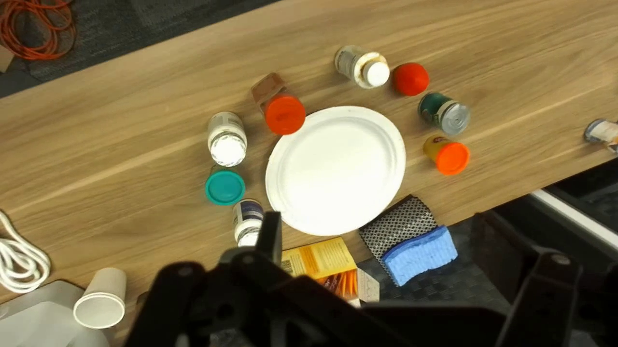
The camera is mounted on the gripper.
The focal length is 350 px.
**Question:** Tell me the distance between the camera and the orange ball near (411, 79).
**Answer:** It's about 0.465 m away.

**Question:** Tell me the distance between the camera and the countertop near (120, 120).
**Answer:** It's about 0.443 m away.

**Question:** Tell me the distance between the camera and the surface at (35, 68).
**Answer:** It's about 1.313 m away.

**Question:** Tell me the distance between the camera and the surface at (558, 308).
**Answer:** It's about 0.086 m away.

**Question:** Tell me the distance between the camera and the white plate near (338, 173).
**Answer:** It's about 0.550 m away.

